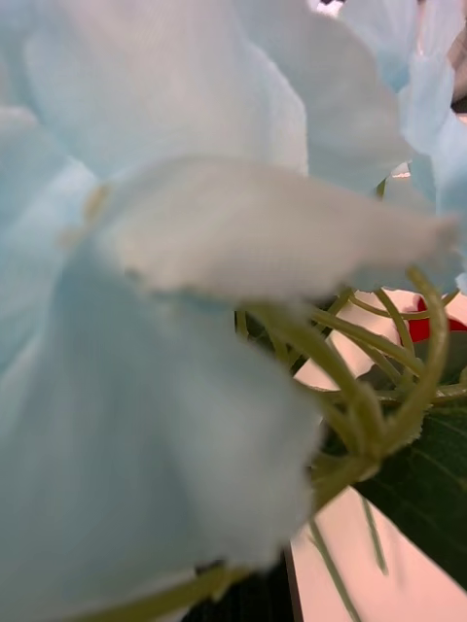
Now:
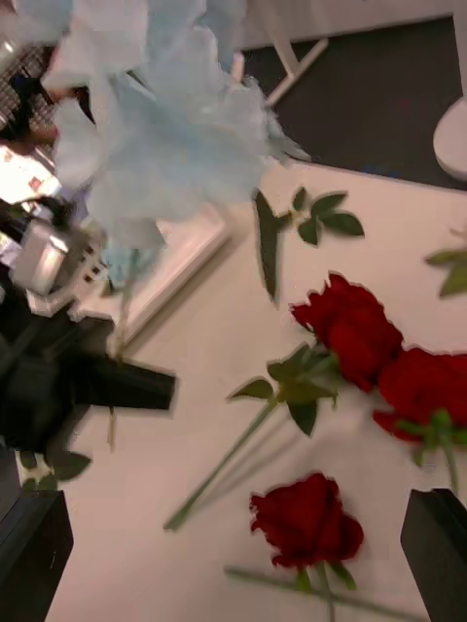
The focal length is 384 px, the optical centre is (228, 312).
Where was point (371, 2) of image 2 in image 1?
out of view
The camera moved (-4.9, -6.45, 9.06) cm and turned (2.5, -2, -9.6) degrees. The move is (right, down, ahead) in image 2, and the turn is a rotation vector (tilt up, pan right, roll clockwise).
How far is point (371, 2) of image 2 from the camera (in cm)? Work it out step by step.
Same point in image 1: out of view, so can't triangulate
Depth ≈ 189.7 cm
